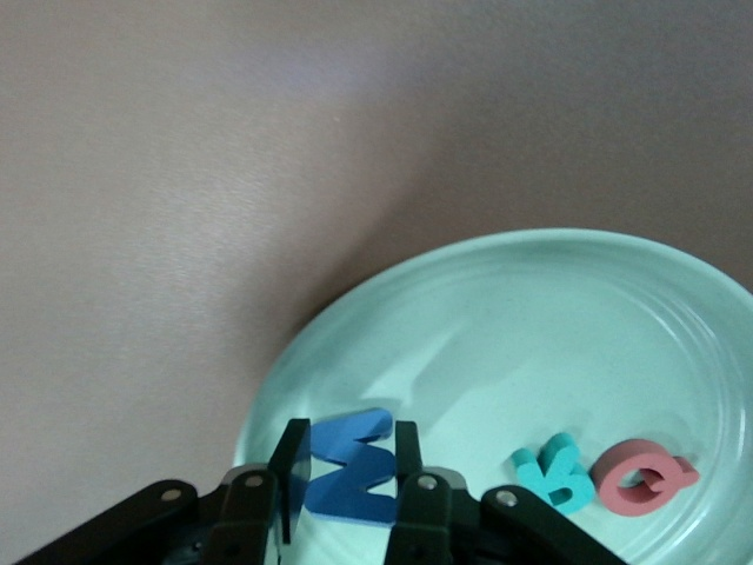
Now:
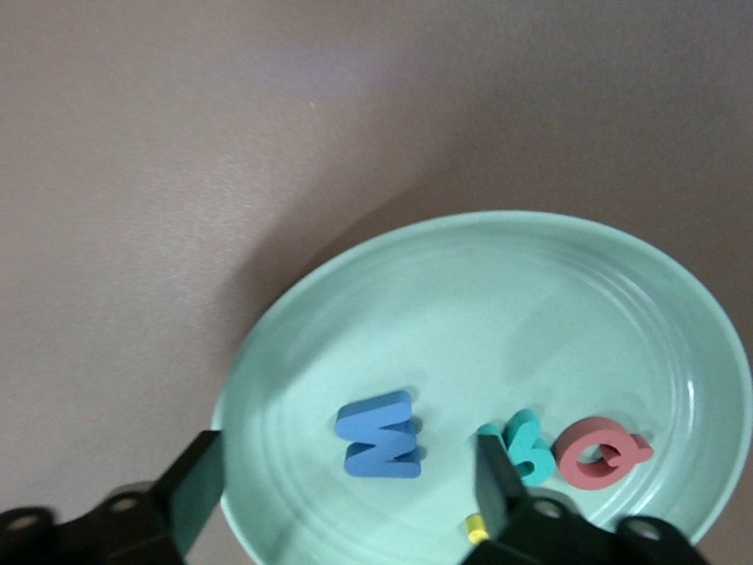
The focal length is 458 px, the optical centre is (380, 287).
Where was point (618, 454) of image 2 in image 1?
[661, 479]
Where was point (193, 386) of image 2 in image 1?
[212, 416]
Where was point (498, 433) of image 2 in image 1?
[532, 458]
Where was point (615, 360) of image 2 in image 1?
[657, 380]
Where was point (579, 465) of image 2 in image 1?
[619, 490]
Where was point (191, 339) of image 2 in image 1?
[209, 367]
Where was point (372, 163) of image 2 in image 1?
[400, 179]
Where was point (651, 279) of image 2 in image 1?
[700, 296]
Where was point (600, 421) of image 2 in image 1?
[641, 444]
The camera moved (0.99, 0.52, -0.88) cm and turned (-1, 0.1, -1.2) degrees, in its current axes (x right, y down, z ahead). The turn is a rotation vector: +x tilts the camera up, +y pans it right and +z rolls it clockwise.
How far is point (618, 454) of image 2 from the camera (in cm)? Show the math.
Match in image 1: (661, 479)
Lens distortion: small
Without the rotation = (661, 479) rotated by (1, -0.1, 1.2) degrees = (654, 475)
Disparity in x = 654 − 618 = 36 px
Pixels from centre = 654 − 380 = 274 px
Depth = (focal length × move right − pixels from centre × move ahead) ÷ disparity = (458 × 0.99 − 274 × (-0.88)) ÷ 36 = (453.42 − (-241.12)) ÷ 36 = 694.54 ÷ 36 = 19.3 cm
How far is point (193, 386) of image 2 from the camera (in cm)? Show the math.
Match in image 1: (212, 416)
Lens distortion: small
Without the rotation = (212, 416) rotated by (1, -0.1, 1.2) degrees = (209, 404)
Disparity in y = 404 − 386 = 18 px
Pixels from centre = 404 − 287 = 117 px
Depth = (focal length × move down − pixels from centre × move ahead) ÷ disparity = (458 × 0.52 − 117 × (-0.88)) ÷ 18 = (238.16 − (-102.96)) ÷ 18 = 341.12 ÷ 18 = 19.0 cm
